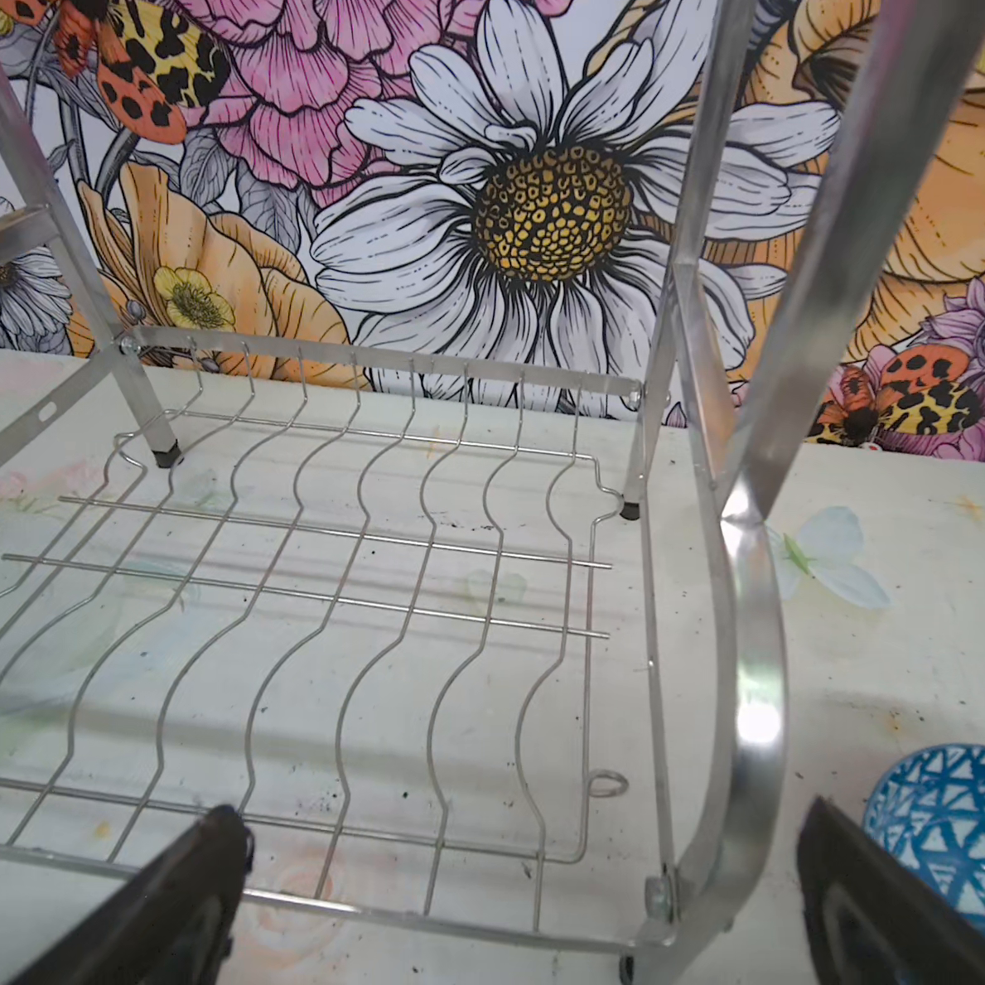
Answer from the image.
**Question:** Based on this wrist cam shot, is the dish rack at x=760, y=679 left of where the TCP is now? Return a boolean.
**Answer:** false

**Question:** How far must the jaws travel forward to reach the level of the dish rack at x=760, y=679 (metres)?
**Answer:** 0.029 metres

